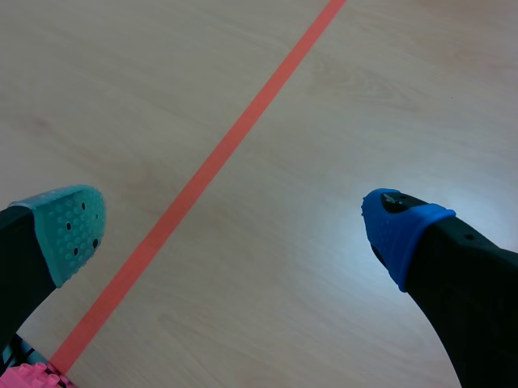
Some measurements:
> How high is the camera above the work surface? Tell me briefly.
The lens's height over the work surface is 299 mm.
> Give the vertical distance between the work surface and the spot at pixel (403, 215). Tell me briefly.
The spot at pixel (403, 215) is 213 mm above the work surface.
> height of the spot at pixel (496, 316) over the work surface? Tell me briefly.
The spot at pixel (496, 316) is 230 mm above the work surface.
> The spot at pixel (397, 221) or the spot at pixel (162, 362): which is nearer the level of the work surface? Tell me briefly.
The one that's lower is the spot at pixel (162, 362).
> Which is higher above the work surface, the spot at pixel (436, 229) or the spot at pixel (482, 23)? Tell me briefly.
The one that's higher is the spot at pixel (436, 229).
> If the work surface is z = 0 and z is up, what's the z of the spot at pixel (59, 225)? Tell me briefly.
The spot at pixel (59, 225) is 214 mm above the work surface.
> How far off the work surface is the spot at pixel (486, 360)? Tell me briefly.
The spot at pixel (486, 360) is 223 mm above the work surface.
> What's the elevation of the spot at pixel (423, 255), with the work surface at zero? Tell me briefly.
The spot at pixel (423, 255) is 213 mm above the work surface.
